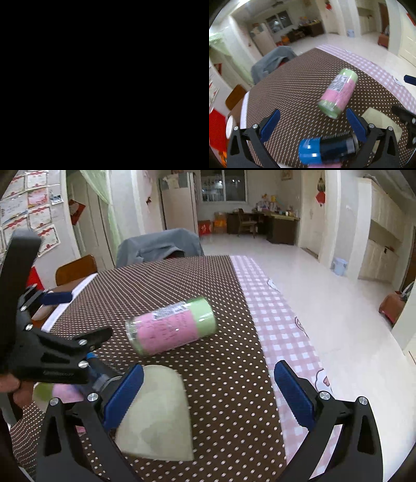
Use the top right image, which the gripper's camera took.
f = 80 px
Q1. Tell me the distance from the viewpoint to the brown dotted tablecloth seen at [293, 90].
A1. 12.5 in

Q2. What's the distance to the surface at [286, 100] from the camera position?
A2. 11.6 in

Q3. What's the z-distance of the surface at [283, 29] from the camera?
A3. 134.4 in

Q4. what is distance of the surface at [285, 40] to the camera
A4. 144.2 in

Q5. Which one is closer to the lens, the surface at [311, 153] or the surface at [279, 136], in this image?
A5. The surface at [311, 153]

